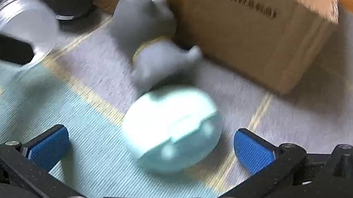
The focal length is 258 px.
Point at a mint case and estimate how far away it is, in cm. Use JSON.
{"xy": [171, 133], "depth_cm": 11.9}
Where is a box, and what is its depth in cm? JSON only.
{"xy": [230, 5], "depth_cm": 15.4}
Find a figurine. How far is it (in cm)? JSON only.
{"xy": [150, 26], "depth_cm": 15.7}
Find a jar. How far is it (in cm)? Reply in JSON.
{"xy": [26, 26], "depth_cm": 15.8}
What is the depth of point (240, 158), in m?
0.127
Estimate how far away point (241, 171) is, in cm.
14.5
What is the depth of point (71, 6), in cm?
21.5
